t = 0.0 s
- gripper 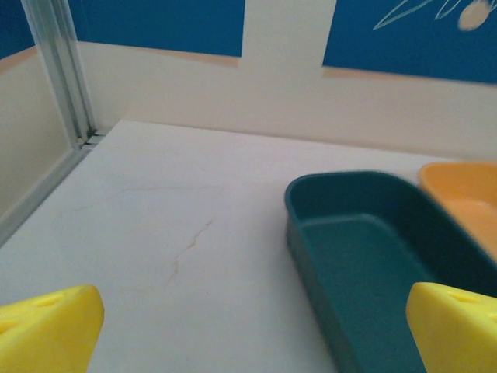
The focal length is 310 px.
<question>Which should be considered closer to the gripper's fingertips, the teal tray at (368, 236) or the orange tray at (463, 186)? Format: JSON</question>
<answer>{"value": "teal tray"}</answer>
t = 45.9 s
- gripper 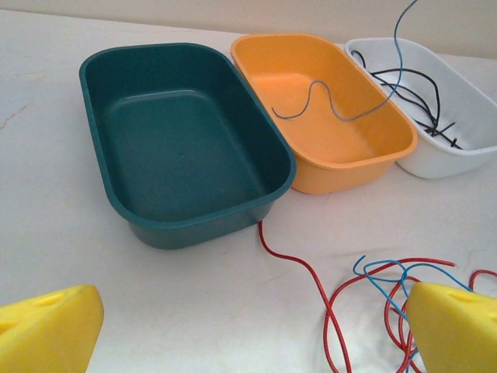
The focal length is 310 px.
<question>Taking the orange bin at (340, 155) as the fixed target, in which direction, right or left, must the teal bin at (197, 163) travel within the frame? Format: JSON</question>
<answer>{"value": "right"}</answer>
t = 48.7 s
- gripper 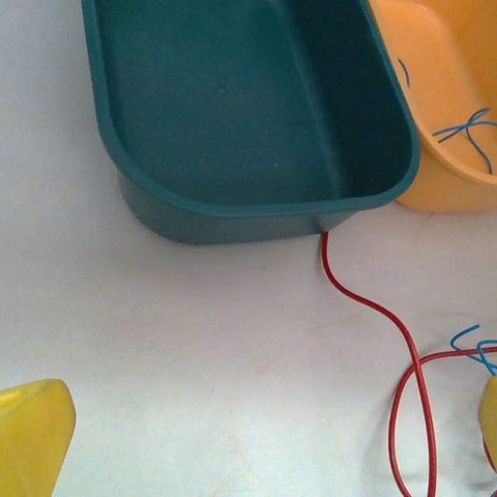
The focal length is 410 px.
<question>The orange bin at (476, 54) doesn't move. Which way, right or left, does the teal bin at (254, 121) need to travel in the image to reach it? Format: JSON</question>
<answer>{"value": "right"}</answer>
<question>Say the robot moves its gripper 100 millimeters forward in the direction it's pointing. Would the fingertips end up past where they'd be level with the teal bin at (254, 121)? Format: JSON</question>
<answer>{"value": false}</answer>
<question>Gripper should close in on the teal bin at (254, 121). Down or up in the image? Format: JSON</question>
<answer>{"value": "up"}</answer>
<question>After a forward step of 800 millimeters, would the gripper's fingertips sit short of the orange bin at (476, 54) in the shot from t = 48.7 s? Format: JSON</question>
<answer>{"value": false}</answer>
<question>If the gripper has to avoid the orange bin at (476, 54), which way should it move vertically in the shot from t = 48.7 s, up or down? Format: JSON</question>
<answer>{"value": "down"}</answer>
